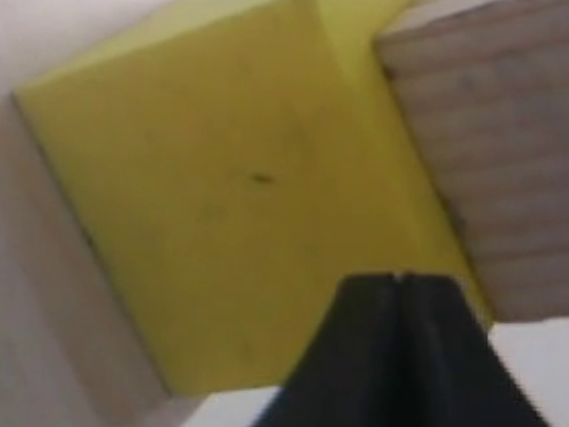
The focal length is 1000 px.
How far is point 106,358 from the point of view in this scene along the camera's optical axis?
17.4cm

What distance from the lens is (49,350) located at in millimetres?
170

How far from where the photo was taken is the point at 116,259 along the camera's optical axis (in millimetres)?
173

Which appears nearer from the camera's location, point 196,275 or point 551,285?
point 551,285

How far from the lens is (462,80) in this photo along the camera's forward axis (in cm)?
12.8

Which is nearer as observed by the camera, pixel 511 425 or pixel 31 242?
pixel 511 425

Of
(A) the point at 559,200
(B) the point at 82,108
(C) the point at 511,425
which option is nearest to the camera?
(C) the point at 511,425

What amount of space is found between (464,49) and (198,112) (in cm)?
4.4

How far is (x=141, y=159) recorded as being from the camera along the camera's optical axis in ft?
0.52

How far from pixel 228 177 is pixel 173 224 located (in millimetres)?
15

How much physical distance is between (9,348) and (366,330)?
92 millimetres

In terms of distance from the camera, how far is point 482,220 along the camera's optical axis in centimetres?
14.1

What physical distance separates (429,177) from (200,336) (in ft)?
0.17

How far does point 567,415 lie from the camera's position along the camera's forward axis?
49.3cm

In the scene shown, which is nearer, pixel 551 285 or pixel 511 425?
pixel 511 425

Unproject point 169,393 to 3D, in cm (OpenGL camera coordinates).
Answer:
(-1.9, -3.1, -18.2)

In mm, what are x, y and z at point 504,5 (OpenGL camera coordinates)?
(27, 25, -119)

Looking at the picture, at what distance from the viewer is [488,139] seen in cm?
13.2

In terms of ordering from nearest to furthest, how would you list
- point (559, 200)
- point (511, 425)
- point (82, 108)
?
point (511, 425) < point (559, 200) < point (82, 108)

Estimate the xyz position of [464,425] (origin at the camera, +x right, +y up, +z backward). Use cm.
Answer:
(1.5, -1.7, -8.4)

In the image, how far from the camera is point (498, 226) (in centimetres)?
14.1

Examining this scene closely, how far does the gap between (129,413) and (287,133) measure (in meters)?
0.06
